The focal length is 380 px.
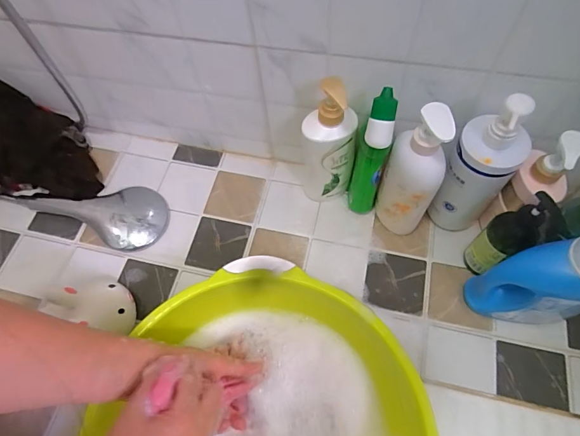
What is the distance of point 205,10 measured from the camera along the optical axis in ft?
1.593

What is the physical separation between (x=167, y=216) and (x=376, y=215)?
1.273 ft

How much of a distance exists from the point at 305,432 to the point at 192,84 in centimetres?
54.4

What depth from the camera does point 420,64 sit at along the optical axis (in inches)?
18.50

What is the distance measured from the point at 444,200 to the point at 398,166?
113 millimetres

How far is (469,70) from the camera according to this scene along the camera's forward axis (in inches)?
18.18

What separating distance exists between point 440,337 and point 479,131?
0.990 ft

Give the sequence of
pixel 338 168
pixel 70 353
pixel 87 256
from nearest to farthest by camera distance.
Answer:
pixel 70 353, pixel 338 168, pixel 87 256

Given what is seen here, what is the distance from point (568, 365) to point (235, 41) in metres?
0.657

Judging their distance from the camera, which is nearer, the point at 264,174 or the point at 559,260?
the point at 559,260

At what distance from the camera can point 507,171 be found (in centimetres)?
47.0

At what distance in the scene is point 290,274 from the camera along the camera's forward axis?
46.5 centimetres

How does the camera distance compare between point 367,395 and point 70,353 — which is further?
point 367,395

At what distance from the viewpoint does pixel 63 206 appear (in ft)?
2.248

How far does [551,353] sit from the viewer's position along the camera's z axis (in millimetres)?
550

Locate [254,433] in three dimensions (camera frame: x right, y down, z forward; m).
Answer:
(-0.045, 0.273, 0.476)

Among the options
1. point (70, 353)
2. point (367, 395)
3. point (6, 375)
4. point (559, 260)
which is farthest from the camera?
point (367, 395)

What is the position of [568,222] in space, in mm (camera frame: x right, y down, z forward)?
(357, 5, 481)

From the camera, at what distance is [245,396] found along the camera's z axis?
0.485 m

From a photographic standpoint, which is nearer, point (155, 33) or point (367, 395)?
point (367, 395)

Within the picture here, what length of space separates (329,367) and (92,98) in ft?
2.064

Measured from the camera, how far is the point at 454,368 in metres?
0.545

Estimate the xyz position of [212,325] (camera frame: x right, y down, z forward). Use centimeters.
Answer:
(-10.7, 14.7, 51.7)
